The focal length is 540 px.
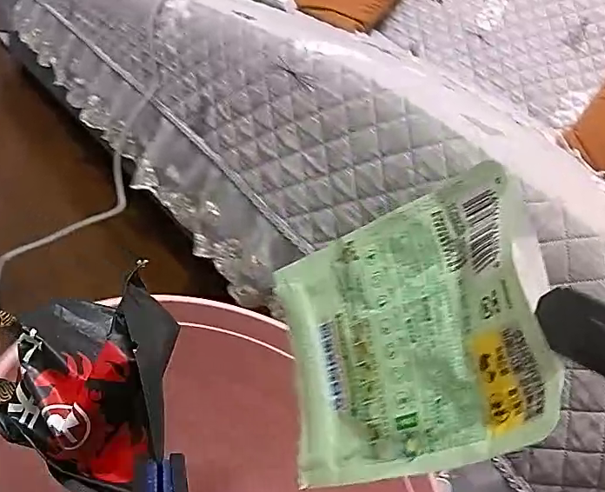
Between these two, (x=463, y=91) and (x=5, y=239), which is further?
(x=463, y=91)

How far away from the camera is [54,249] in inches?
30.44

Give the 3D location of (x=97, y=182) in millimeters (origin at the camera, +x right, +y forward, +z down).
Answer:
(-404, 1020, -135)

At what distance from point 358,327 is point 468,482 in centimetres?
36.3

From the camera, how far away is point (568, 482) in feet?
1.362

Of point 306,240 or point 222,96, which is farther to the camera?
point 222,96

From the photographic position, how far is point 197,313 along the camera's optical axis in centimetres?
32.4

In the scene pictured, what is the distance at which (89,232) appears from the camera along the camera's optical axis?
85.2cm

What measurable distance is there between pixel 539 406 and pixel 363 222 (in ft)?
1.433

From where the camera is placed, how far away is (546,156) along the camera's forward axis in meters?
0.633

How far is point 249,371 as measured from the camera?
340mm

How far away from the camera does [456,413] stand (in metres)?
0.173

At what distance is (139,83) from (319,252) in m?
0.744

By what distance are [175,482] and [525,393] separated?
0.111 metres

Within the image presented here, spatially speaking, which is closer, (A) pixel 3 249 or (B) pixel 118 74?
(A) pixel 3 249

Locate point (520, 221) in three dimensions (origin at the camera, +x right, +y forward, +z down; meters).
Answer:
(0.072, 0.167, -0.010)

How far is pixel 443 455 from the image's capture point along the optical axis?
0.173m

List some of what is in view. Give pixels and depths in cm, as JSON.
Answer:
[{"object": "crumpled black-and-red wrapper", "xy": [86, 408], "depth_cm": 11.2}, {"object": "green snack pouch", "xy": [418, 348], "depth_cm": 19.3}]
